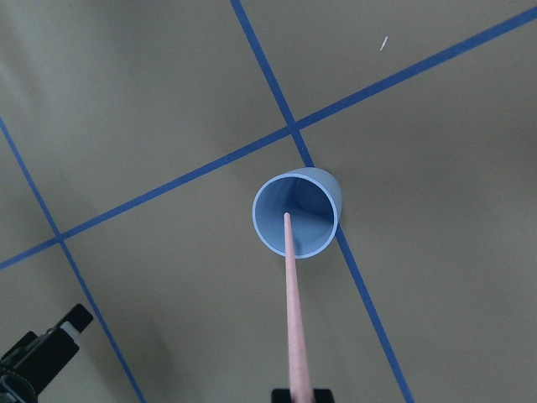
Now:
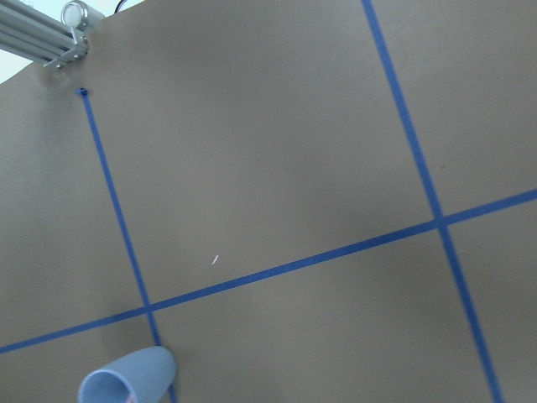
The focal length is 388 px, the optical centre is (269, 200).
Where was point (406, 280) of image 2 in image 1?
out of view
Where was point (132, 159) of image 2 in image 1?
out of view
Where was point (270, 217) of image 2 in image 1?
out of view
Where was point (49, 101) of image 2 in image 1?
out of view
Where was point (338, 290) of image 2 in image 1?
out of view
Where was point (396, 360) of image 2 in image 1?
out of view
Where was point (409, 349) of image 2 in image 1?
out of view
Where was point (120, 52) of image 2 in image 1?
out of view
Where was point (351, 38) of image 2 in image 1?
out of view
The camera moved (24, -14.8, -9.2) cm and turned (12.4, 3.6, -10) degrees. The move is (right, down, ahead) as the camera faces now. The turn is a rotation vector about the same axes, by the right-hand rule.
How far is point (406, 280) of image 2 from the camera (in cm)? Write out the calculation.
Match in image 1: out of view, so can't triangulate
Depth ≈ 43.1 cm
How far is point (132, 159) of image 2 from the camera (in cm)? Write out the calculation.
Match in image 1: out of view, so can't triangulate
Depth ≈ 52.6 cm
